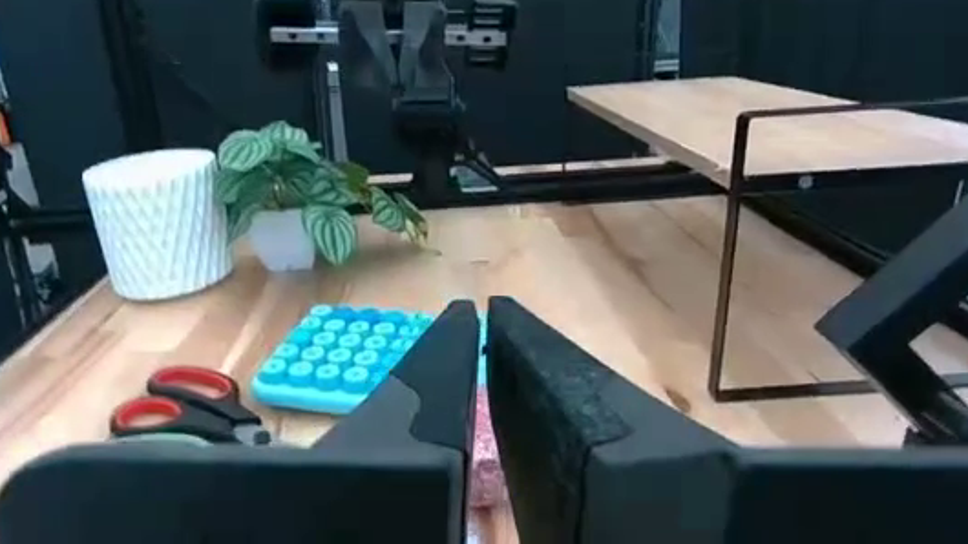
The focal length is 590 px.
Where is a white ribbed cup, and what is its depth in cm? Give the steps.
Position in the image: (159, 223)
Edge pixels: (97, 235), (223, 214)
Size in pixels = √((223 - 97)² + (235 - 214)²) = 128 px
True size ≈ 11.4 cm
Distance from the camera = focal length · true size / size in pixels = 590 · 11.4 / 128 = 52.5 cm
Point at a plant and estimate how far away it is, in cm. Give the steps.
Position in the image: (274, 177)
Edge pixels: (218, 174), (422, 216)
Size in pixels = √((422 - 218)² + (216 - 174)²) = 208 px
True size ≈ 20.9 cm
Distance from the camera = focal length · true size / size in pixels = 590 · 20.9 / 208 = 59.3 cm
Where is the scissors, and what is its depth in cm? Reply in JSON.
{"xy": [192, 406], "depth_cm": 38.8}
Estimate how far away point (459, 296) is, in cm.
53.3
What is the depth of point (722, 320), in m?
0.364
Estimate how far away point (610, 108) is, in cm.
53.8
